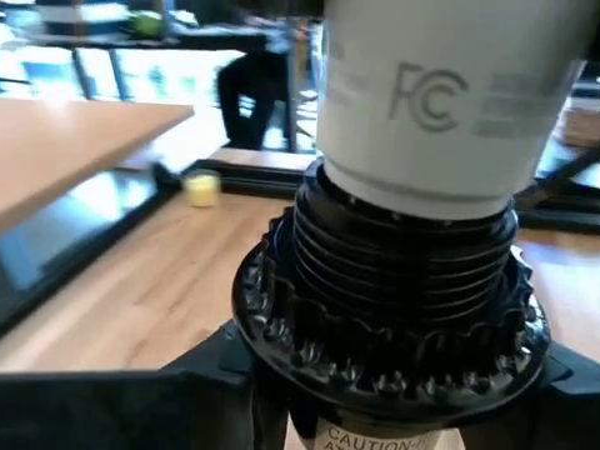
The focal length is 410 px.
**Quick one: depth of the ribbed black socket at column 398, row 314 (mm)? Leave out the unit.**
63

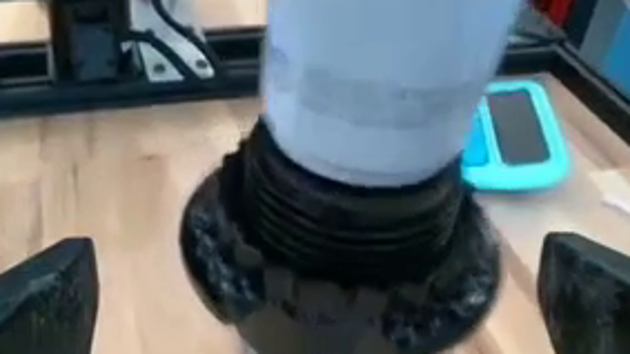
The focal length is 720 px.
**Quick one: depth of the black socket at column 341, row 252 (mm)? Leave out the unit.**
109

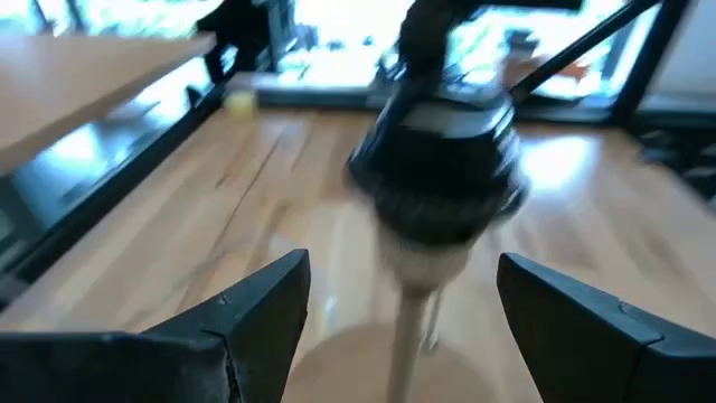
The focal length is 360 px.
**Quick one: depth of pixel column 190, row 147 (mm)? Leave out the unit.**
556

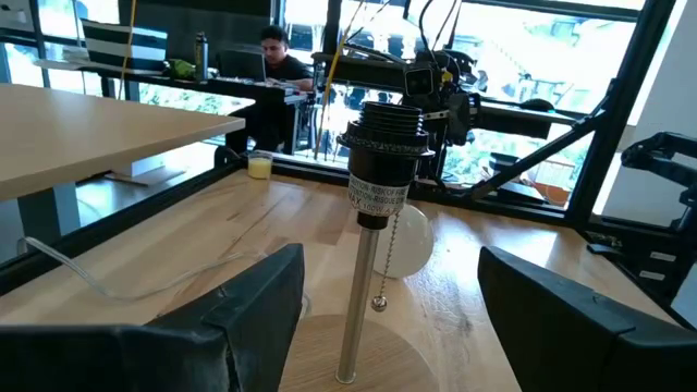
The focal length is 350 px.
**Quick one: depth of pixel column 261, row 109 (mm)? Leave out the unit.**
2462

